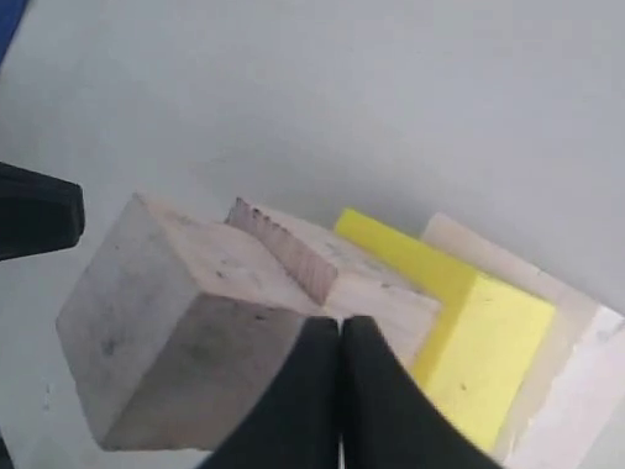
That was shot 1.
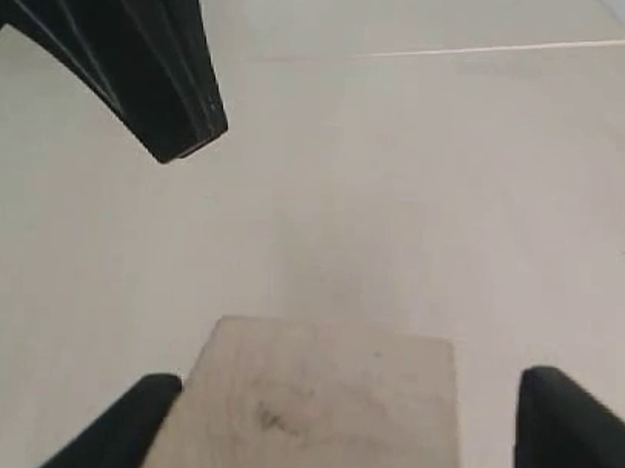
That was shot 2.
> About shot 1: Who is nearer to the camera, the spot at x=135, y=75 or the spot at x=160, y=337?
It's the spot at x=160, y=337.
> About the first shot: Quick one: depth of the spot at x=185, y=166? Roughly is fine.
It's 54 cm away.
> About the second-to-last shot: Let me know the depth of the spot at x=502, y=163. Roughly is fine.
It's about 34 cm away.
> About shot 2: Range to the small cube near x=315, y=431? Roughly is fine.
The depth is 10 cm.
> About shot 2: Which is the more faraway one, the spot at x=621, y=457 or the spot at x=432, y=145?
The spot at x=432, y=145.
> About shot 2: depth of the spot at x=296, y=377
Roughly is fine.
It's 11 cm away.
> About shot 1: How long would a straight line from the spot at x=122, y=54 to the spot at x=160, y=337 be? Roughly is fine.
I get 63 cm.
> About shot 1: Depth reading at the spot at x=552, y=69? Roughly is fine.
Looks like 34 cm.
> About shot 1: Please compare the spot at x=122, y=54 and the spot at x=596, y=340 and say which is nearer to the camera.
The spot at x=596, y=340 is in front.
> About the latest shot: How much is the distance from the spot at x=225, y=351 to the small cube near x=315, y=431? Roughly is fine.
It comes to 2 cm.
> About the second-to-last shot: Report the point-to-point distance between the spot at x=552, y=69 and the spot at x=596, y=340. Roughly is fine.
Looks like 18 cm.
